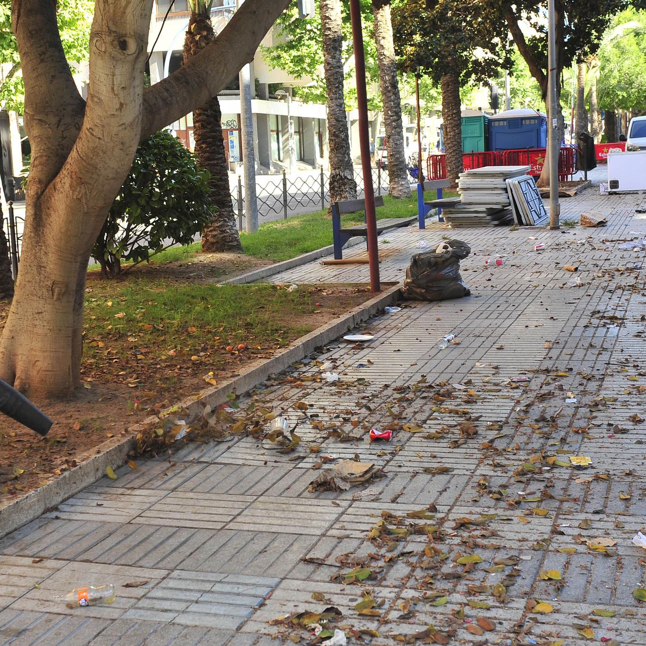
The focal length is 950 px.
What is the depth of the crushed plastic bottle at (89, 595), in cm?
394.3
